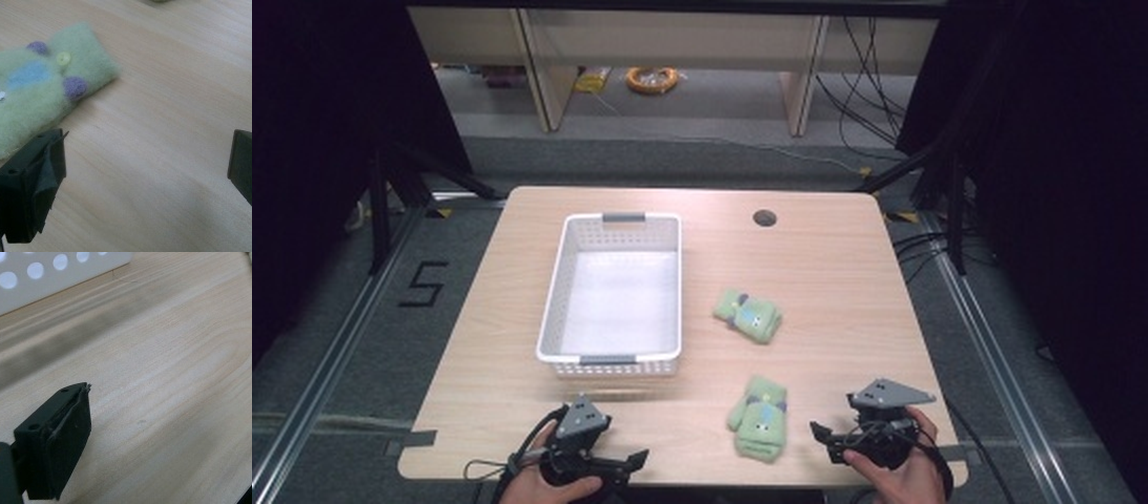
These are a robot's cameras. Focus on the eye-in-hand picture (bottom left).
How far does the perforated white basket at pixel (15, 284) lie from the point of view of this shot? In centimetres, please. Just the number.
13.0
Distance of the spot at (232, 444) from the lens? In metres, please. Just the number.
0.114
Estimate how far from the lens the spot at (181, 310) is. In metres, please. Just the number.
0.158
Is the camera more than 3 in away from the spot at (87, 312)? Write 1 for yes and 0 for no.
1
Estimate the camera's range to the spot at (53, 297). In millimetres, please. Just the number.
152
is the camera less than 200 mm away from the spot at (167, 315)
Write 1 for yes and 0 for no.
1
